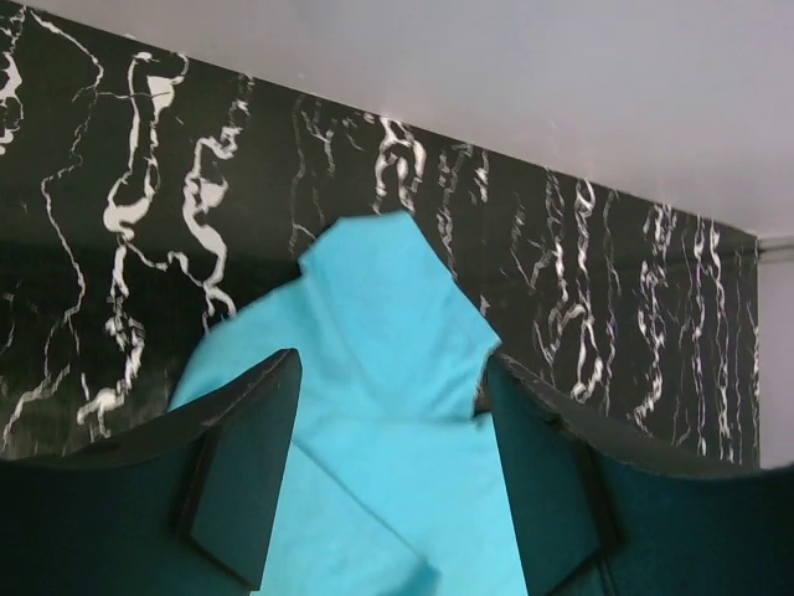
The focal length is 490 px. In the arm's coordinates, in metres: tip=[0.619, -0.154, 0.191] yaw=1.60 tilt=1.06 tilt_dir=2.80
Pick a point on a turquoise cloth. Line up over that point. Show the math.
Turquoise cloth: pixel (392, 509)
Going straight down, the gripper lands at: (243, 353)
Offset right in the picture ~ 0.107 m
Offset up in the picture ~ -0.108 m
Picture right, in the arm's axes = (cos(yaw), sin(yaw)) = (cos(1.60), sin(1.60)) = (-0.029, 1.000)
Picture up, in the arm's axes = (-sin(yaw), cos(yaw)) = (-1.000, -0.029)
Move = offset right * picture right + offset up * picture up = 0.107 * (-0.029, 1.000) + (-0.108) * (-1.000, -0.029) = (0.105, 0.110) m
Goal = tip + move = (0.619, -0.154) + (0.105, 0.110) = (0.724, -0.044) m
Length of the move = sqrt(0.105**2 + 0.110**2) = 0.152 m
Lined up before moving (within 0.02 m)? 0.152 >= 0.02, so no
